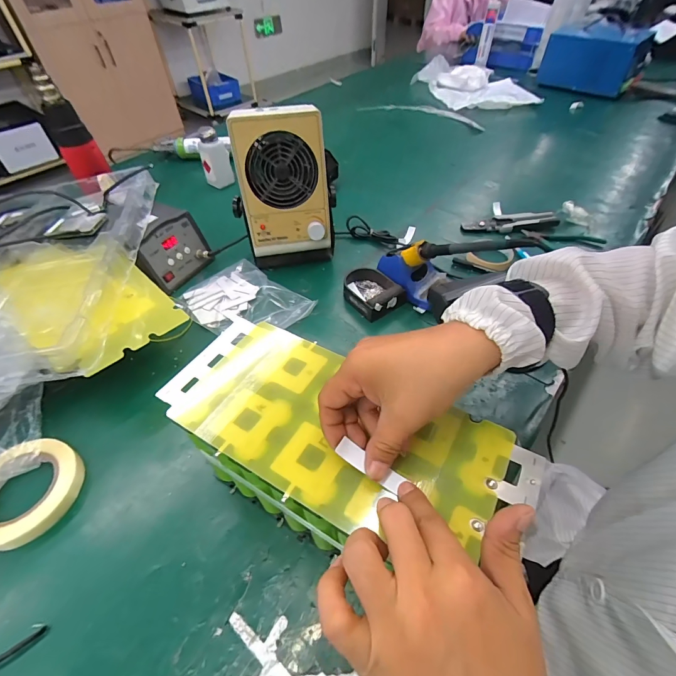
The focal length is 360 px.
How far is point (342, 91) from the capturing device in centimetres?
123.0

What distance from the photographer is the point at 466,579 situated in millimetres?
178

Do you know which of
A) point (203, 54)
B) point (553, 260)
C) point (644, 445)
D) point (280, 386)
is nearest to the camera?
point (553, 260)

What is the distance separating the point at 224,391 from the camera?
1.099 ft

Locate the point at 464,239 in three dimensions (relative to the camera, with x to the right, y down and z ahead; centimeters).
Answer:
(26.1, -20.3, 73.6)

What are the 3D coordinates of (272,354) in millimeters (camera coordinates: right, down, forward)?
(-67, 17, 362)

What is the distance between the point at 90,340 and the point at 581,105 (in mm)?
1540

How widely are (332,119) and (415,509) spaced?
45.03 inches

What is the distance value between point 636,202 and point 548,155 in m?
0.277

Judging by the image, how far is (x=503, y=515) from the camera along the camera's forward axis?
0.695 feet

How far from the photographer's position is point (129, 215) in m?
0.583

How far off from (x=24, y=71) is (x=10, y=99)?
192 mm

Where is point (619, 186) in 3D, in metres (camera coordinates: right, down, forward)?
(0.690, -0.371, 0.871)

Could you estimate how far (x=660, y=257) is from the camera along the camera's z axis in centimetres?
28.3

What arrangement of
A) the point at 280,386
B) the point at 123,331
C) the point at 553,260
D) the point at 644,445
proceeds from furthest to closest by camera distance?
the point at 644,445 → the point at 123,331 → the point at 280,386 → the point at 553,260

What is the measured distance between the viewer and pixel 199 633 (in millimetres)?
324

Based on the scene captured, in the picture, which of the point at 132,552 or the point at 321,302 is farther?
the point at 321,302

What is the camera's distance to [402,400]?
24.4 cm

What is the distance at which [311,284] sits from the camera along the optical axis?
65.1 centimetres

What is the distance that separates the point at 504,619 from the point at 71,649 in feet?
1.262

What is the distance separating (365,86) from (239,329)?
1267 mm
